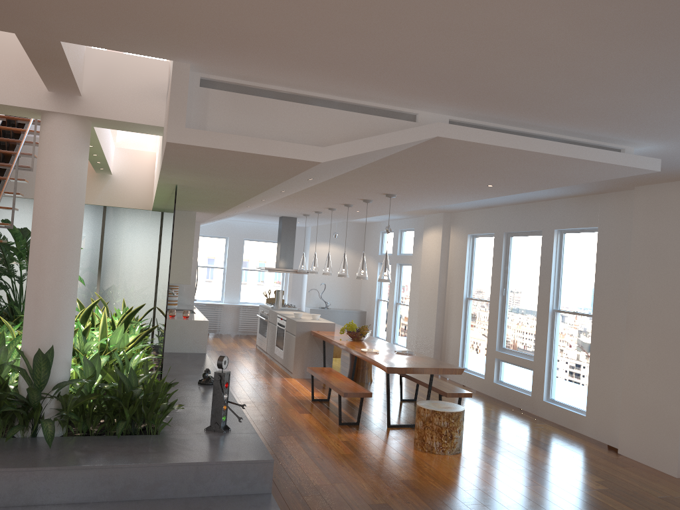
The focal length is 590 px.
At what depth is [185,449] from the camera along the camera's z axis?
13.0 feet

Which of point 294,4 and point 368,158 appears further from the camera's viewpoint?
point 368,158

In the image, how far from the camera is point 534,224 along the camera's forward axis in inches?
304

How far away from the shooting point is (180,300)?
10.3 meters

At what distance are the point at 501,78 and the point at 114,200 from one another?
6.44 m

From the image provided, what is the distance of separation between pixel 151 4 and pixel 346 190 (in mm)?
4172

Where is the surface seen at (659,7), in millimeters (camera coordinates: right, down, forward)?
(1178, -914, 2175)

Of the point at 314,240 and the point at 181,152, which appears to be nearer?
the point at 181,152

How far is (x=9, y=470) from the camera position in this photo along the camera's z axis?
338 centimetres

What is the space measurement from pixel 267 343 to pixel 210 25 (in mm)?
8222

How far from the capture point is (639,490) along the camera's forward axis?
4.89 m

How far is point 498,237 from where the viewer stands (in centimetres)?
848

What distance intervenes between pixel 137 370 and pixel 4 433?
1.04m

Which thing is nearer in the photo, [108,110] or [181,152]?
[181,152]

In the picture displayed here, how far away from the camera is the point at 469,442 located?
5935mm

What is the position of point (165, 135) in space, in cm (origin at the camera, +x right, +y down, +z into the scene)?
(-103, -70, 347)

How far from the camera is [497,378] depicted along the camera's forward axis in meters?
8.32

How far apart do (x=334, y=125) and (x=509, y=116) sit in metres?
1.14

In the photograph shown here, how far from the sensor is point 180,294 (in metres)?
10.3

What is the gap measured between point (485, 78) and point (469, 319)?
6537 mm

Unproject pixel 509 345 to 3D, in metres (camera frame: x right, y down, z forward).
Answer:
(2.34, 1.26, 8.16)

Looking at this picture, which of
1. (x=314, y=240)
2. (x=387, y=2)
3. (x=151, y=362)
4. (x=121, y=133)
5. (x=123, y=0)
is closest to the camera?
(x=387, y=2)

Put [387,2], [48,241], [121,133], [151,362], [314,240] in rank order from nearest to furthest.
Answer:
[387,2] → [48,241] → [151,362] → [121,133] → [314,240]
